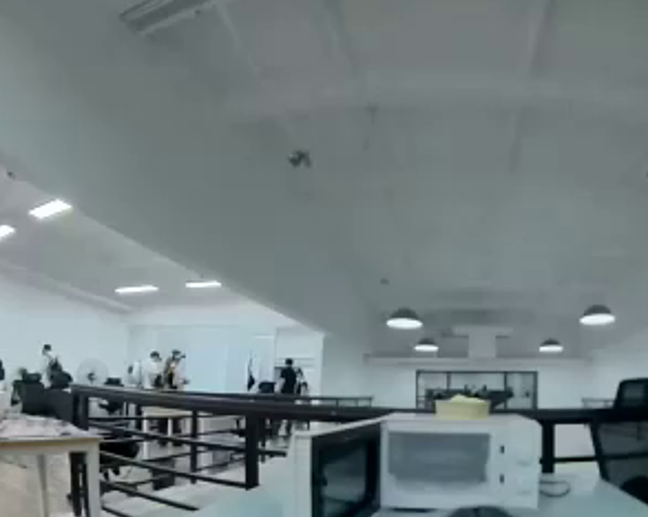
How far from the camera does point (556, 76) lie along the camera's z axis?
7.305 feet

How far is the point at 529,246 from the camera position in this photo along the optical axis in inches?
159.66

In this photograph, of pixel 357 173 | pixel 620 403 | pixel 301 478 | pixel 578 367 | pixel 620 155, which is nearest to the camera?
pixel 301 478

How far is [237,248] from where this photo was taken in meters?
3.921

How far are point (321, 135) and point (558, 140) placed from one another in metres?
2.301

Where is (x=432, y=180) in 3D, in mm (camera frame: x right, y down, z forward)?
(1143, -912, 3672)

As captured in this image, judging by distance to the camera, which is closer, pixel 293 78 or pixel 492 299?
pixel 293 78

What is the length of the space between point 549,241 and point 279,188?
348.2cm

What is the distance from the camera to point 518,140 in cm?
288.3

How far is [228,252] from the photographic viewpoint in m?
3.843

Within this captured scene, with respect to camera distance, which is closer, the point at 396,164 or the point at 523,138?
the point at 523,138

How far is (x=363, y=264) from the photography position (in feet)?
17.651

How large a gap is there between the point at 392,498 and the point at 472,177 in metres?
3.458

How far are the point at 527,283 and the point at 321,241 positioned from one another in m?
3.313

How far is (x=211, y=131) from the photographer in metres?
3.345

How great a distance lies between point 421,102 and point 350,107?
63.9 cm

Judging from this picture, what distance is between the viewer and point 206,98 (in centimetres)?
321.2

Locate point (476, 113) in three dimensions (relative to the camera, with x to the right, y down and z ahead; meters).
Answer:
(1.266, -1.386, 2.838)

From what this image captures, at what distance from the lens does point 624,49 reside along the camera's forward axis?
1.761 metres

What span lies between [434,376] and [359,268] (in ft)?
8.800

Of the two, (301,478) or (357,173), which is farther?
(357,173)

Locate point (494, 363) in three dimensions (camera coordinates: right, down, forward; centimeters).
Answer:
(325.6, 201.0, 573.2)

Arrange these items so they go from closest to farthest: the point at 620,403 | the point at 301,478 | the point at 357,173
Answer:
the point at 301,478, the point at 620,403, the point at 357,173
